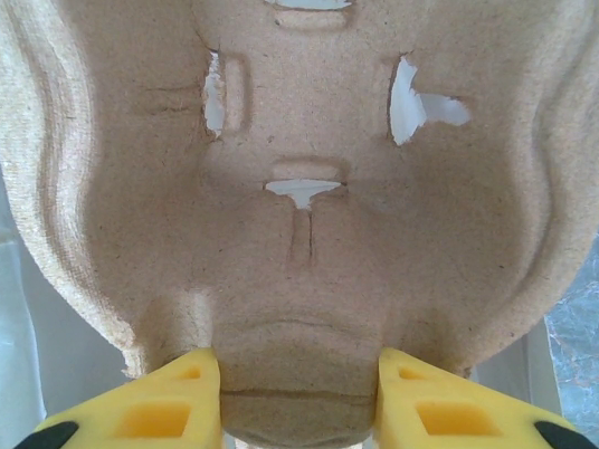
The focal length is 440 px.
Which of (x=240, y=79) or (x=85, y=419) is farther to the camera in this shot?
(x=240, y=79)

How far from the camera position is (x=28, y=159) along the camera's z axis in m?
0.069

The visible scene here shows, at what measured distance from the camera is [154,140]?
0.090 metres

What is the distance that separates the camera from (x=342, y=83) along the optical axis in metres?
0.101

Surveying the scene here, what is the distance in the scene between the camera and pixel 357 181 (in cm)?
10.9

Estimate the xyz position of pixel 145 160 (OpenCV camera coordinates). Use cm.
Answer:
(-3.1, -1.3, 8.9)

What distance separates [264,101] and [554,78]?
0.196 ft

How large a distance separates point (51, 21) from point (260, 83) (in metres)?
0.045

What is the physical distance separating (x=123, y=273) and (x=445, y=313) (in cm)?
6.4

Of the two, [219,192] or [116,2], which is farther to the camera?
[219,192]

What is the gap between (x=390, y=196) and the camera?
10.6 centimetres

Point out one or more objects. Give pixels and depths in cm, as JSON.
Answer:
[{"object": "pulp cup carrier", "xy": [298, 190], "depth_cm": 10.7}]

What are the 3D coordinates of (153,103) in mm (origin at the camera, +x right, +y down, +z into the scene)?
(-29, -24, 87)

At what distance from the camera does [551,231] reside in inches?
2.92

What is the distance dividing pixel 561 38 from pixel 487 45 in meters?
0.014

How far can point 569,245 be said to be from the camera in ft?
0.243

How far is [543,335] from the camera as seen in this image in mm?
351
